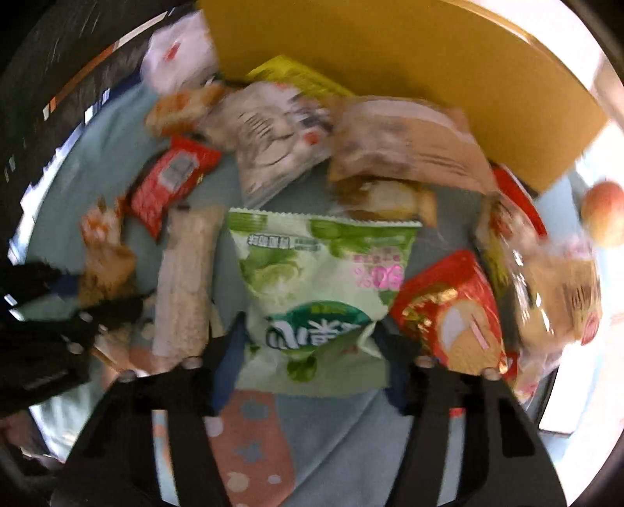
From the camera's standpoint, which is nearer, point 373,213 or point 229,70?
point 373,213

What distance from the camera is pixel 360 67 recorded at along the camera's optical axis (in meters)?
0.117

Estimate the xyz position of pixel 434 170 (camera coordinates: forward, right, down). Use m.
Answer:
(0.092, 0.055, -0.038)

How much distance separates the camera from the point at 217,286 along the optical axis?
0.437 ft

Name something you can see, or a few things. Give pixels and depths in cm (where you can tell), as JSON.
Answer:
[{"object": "red cake packet", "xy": [452, 316], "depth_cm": 9.6}, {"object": "bread bag", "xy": [557, 296]}]

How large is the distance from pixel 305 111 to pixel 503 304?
0.149 m

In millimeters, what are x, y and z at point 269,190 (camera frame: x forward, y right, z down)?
(126, -22, -35)

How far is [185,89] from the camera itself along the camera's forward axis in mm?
204

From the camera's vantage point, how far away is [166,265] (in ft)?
0.405

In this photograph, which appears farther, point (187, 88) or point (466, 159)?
point (187, 88)

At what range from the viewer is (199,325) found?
119 millimetres

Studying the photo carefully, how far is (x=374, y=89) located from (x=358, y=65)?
2.0cm

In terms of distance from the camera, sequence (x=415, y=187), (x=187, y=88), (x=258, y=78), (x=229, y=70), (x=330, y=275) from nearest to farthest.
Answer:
(x=330, y=275)
(x=415, y=187)
(x=258, y=78)
(x=229, y=70)
(x=187, y=88)

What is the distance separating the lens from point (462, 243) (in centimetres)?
12.9

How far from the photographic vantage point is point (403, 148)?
92mm

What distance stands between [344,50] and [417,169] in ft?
0.315

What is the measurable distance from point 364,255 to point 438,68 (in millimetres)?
121

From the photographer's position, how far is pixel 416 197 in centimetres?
10.2
